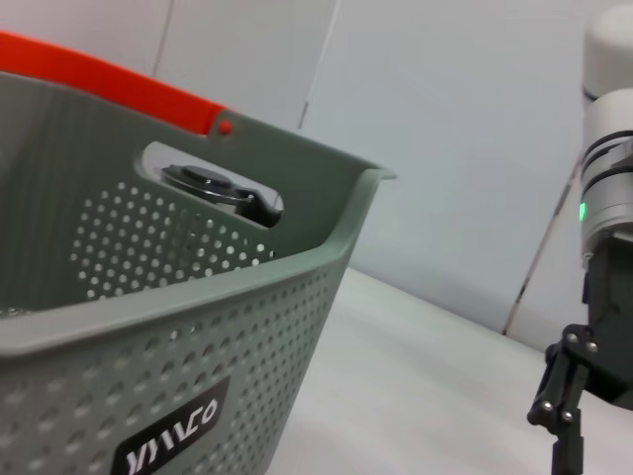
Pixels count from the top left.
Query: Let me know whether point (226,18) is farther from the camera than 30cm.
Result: Yes.
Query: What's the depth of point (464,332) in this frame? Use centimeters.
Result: 75.0
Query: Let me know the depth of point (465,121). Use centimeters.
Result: 81.3
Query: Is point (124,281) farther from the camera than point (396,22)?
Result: No.
